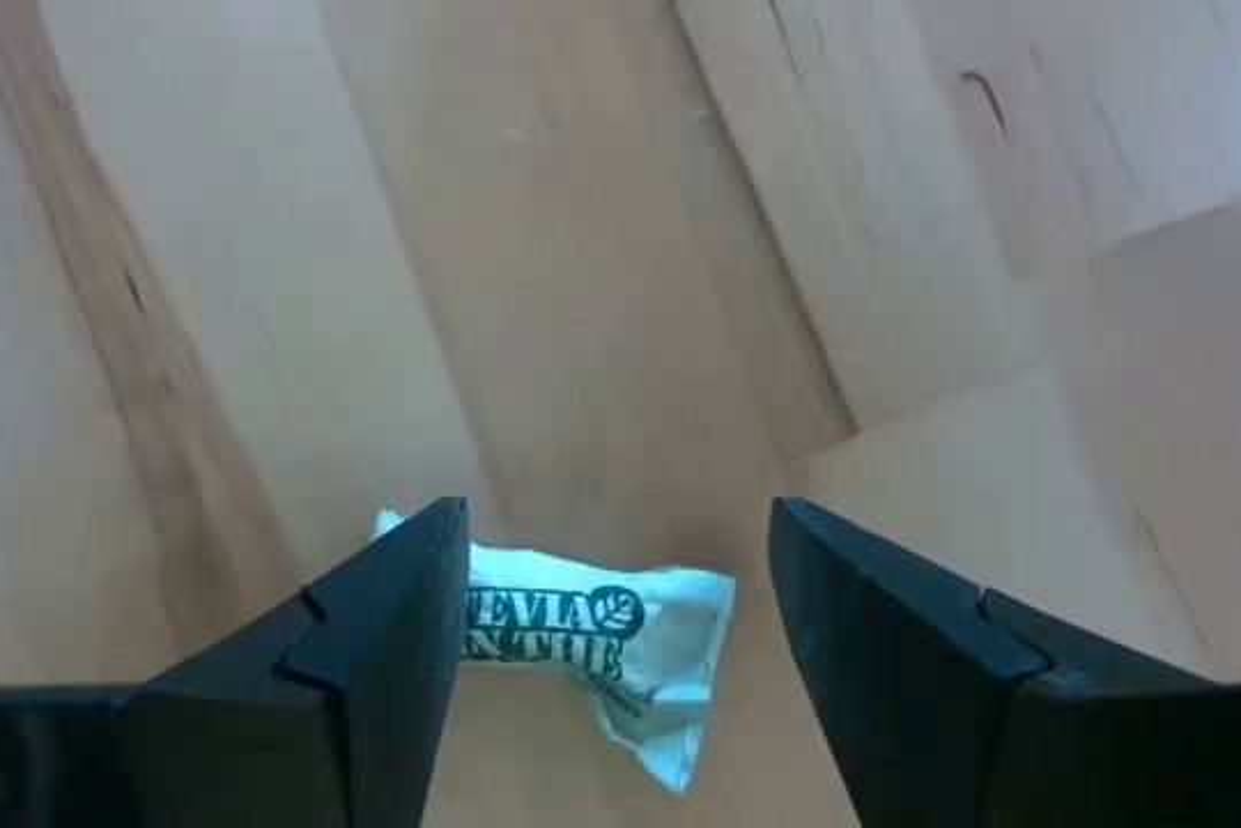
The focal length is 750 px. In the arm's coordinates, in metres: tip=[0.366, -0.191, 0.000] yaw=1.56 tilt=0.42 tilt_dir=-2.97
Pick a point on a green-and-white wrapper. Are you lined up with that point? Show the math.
Green-and-white wrapper: at (628, 629)
Where the gripper would land: (635, 534)
Offset right in the image ≈ -0.001 m
Offset up in the image ≈ -0.012 m
Image right, in the arm's axes = (cos(yaw), sin(yaw)) = (cos(1.56), sin(1.56)) = (0.011, 1.000)
Image up, in the arm's axes = (-sin(yaw), cos(yaw)) = (-1.000, 0.011)
Move = offset right * image right + offset up * image up = -0.001 * (0.011, 1.000) + (-0.012) * (-1.000, 0.011) = (0.012, -0.001) m
New position = tip + move = (0.366, -0.191) + (0.012, -0.001) = (0.378, -0.192) m
Distance to move = sqrt(0.012^2 + (-0.001)^2) = 0.012 m
Lined up (within 0.02 m)? 0.012 < 0.02, so yes
